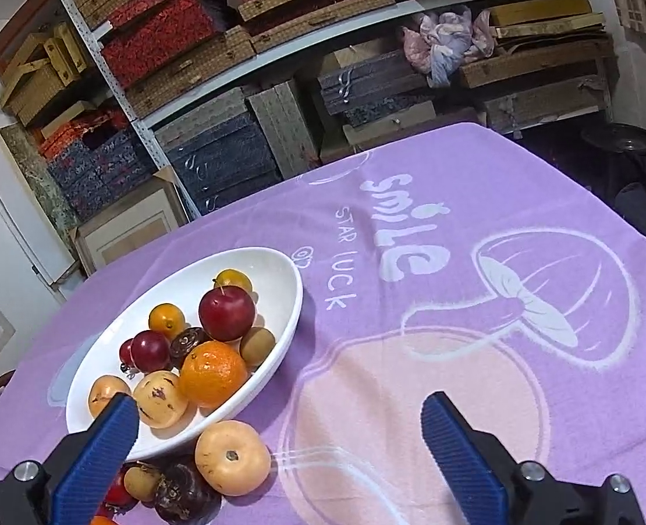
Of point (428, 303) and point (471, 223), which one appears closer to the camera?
point (428, 303)

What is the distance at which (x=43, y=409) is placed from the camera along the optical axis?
33.6cm

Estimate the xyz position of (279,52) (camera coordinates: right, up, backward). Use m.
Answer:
(-0.129, 0.750, -1.105)

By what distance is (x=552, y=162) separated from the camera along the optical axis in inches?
44.61

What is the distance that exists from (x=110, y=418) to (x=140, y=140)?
1.547m

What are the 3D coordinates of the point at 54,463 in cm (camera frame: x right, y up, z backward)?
(-6.3, -4.7, -5.7)

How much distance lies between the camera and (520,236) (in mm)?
281

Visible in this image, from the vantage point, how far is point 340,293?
0.312 meters

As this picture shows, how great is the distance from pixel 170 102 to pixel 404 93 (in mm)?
867

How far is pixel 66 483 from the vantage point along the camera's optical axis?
5.2cm

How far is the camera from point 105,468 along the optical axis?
71 millimetres

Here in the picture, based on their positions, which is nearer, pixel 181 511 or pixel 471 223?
pixel 181 511

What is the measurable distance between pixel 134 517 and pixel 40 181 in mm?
1783

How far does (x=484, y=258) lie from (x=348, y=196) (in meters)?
0.247

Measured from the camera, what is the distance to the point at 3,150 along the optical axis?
3.642 feet

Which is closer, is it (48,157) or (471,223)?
(471,223)

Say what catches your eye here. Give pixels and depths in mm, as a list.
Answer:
- yellow fruit (233, 458): 172 mm

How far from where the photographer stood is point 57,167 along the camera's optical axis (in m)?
1.363
